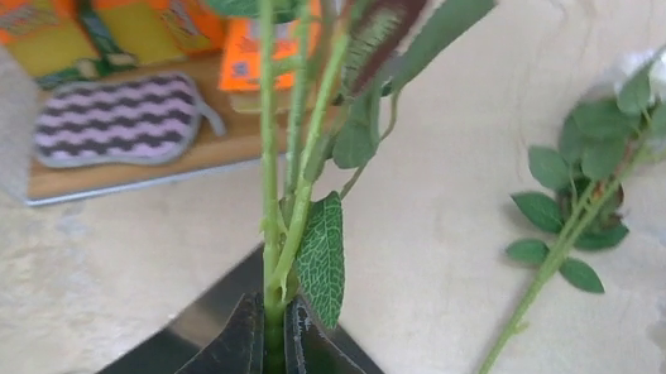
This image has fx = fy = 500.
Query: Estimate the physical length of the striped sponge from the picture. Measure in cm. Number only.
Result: 16.2
